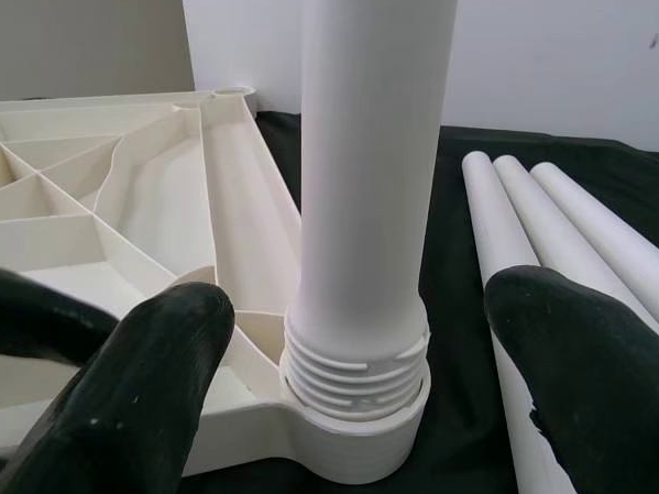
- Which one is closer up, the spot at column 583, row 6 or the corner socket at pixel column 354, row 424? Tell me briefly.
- Pretty sure it's the corner socket at pixel column 354, row 424.
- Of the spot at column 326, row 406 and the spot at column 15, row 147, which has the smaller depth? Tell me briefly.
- The spot at column 326, row 406, it seems.
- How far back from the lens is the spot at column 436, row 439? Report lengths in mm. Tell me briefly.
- Around 158 mm.
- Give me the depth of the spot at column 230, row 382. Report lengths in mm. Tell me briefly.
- About 166 mm from the camera.
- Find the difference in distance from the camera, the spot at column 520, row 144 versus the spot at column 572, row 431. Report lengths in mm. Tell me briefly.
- I'd say 380 mm.
